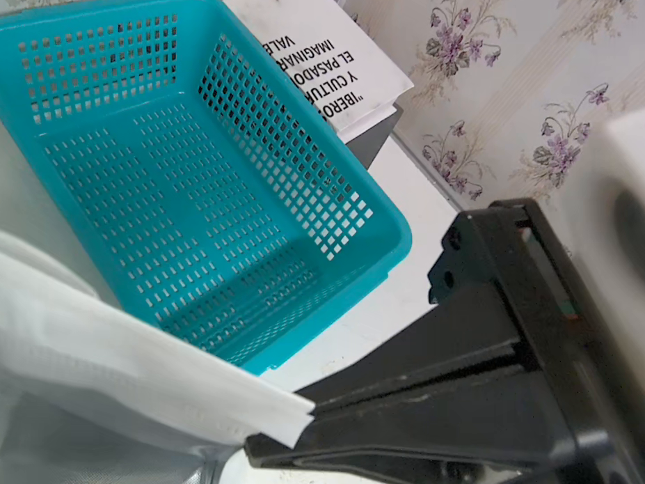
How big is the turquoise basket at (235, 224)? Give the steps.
Real size ≈ 35.3 cm
Edge pixels: (55, 7), (320, 331)
Size in the image = √((320 − 55)² + (331 − 7)²) = 419 px
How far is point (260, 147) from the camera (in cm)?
52.4
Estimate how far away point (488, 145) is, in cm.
68.5
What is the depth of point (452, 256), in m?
0.162
